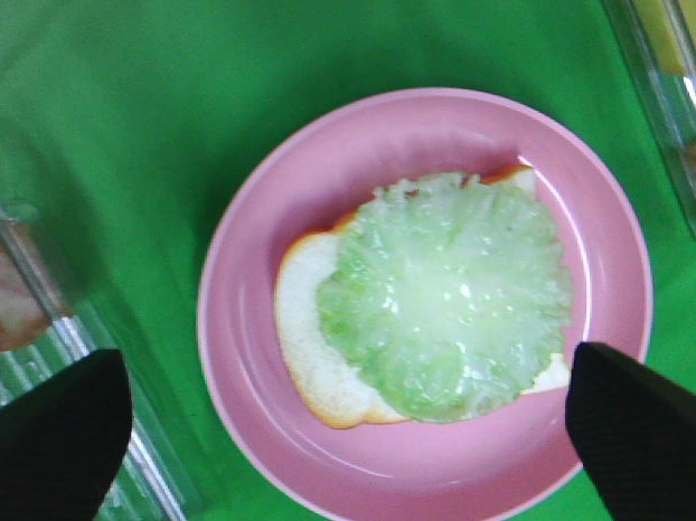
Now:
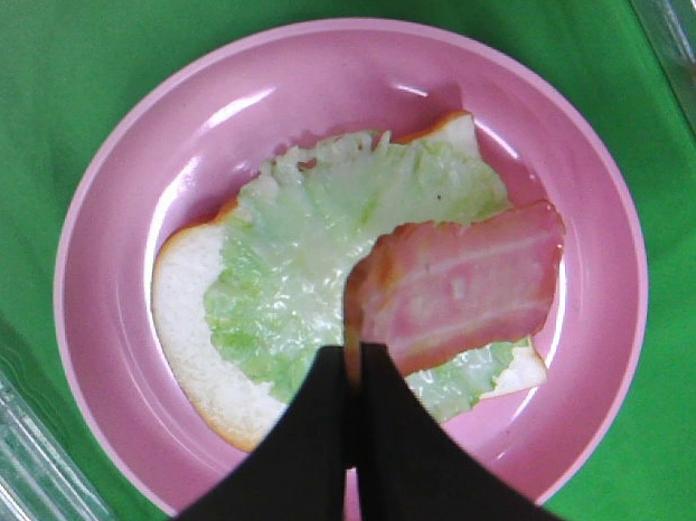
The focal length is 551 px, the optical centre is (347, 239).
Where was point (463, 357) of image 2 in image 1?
[513, 358]
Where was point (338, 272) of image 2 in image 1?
[426, 279]
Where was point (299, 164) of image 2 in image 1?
[405, 193]
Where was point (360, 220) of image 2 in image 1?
[448, 241]
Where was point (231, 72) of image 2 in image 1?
[365, 119]
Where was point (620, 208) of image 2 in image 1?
[636, 248]
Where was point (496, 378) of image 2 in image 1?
[535, 378]
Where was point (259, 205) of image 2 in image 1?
[370, 221]
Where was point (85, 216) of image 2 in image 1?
[237, 218]
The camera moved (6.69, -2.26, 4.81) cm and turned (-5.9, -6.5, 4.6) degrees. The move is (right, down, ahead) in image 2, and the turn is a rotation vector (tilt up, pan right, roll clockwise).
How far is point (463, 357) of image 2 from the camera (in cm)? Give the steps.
Match in image 1: (513, 358)
Lens distortion: small
Without the rotation = (513, 358) rotated by (5.9, 6.5, -4.6) degrees = (588, 287)
Disparity in x = 588 - 463 = 125 px
Pixels from centre = 588 - 347 = 241 px
Depth = (focal length · move right - pixels from centre · move ahead) / disparity = (551 · 6.69 - 241 · 4.81) / 125 = (3686.19 - 1159.21) / 125 = 2526.98 / 125 = 20.2 cm
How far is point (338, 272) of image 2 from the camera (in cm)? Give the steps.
Match in image 1: (426, 279)
Lens distortion: small
Without the rotation = (426, 279) rotated by (5.9, 6.5, -4.6) degrees = (492, 213)
Disparity in x = 492 - 338 = 154 px
Pixels from centre = 492 - 347 = 145 px
Depth = (focal length · move right - pixels from centre · move ahead) / disparity = (551 · 6.69 - 145 · 4.81) / 154 = (3686.19 - 697.45) / 154 = 2988.74 / 154 = 19.4 cm
